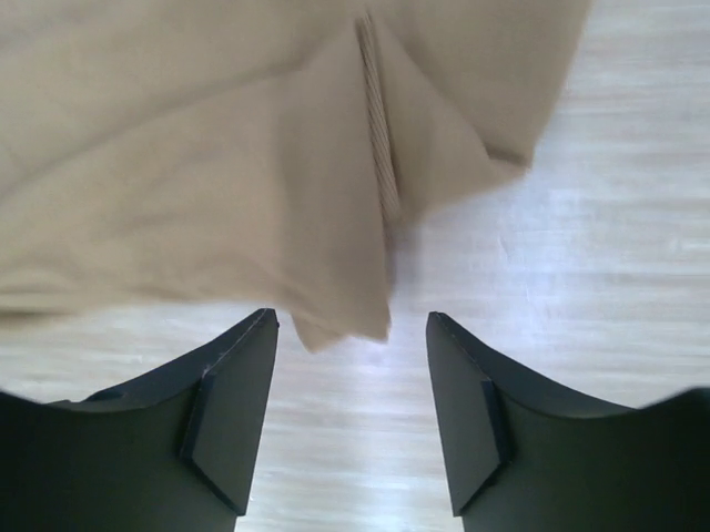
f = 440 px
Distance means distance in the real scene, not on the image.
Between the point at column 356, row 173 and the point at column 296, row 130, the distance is 3.3 cm.
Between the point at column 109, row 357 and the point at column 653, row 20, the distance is 30.7 cm.
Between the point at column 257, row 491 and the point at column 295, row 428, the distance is 5.4 cm.
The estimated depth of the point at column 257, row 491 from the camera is 26.0 cm.
